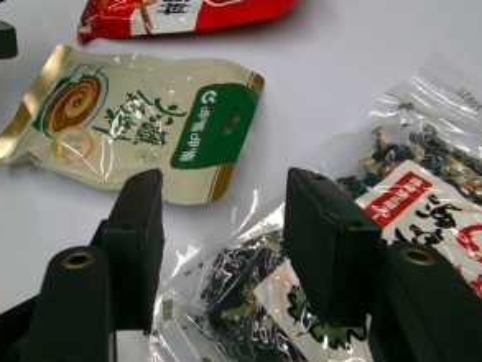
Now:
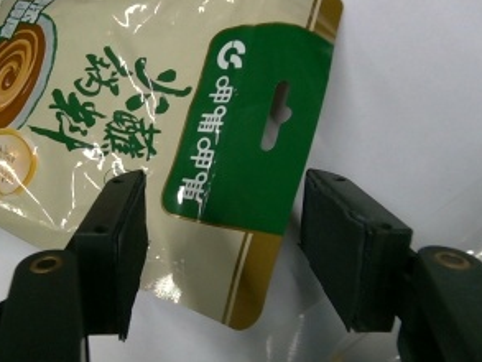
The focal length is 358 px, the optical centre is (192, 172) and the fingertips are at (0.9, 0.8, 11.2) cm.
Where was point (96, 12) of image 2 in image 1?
[131, 73]
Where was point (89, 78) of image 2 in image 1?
[128, 104]
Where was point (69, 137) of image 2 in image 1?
[115, 133]
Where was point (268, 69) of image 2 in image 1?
[228, 103]
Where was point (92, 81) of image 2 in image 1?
[130, 106]
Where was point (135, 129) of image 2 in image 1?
[154, 131]
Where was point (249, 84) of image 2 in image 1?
[218, 109]
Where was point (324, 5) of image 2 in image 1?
[255, 79]
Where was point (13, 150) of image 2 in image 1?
[81, 138]
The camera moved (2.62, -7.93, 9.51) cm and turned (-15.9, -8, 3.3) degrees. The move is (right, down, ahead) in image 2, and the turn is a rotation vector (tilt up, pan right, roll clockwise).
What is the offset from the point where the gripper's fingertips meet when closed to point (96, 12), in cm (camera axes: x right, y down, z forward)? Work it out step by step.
In image 1: (131, 73)
Lens distortion: small
With the camera's turn undone = (131, 73) rotated by (15.9, 8, -3.3) degrees = (168, -41)
Disparity in x = 168 - 96 = 72 px
Pixels from centre = 168 - 192 = -24 px
Depth = (focal length * move right - pixels from centre * move ahead) / disparity = (358 * 2.62 - (-24) * 9.51) / 72 = (937.96 - (-228.24)) / 72 = 1166.2 / 72 = 16.2 cm
Right of the camera = (x - centre x) * depth / focal length = (96 - 192) * 16.2 / 358 = -4.3 cm
Down from the camera = (y - centre y) * depth / focal length = (12 - 172) * 16.2 / 358 = -7.2 cm
From the fingertips = (right, down, depth) - fingertips = (-4.3, -7.2, 16.2) - (0.9, 0.8, 11.2) = (-5.2, -8.0, 5.0) cm
Would closing now pinch that exact spot? no
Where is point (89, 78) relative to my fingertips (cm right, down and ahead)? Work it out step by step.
In image 1: (128, 104)
Lens distortion: small
With the camera's turn undone = (128, 104) rotated by (15.9, 8, -3.3) degrees = (168, -3)
Disparity in y = -3 - 78 = -81 px
Pixels from centre = -3 - 172 = -175 px
Depth = (focal length * move down - pixels from centre * move ahead) / disparity = (358 * (-7.93) - (-175) * 9.51) / (-81) = (-2838.94 - (-1664.25)) / (-81) = -1174.69 / (-81) = 14.5 cm
Right of the camera = (x - centre x) * depth / focal length = (89 - 192) * 14.5 / 358 = -4.2 cm
Down from the camera = (y - centre y) * depth / focal length = (78 - 172) * 14.5 / 358 = -3.8 cm
From the fingertips = (right, down, depth) - fingertips = (-4.2, -3.8, 14.5) - (0.9, 0.8, 11.2) = (-5.1, -4.6, 3.3) cm
Would closing now pinch that exact spot? no
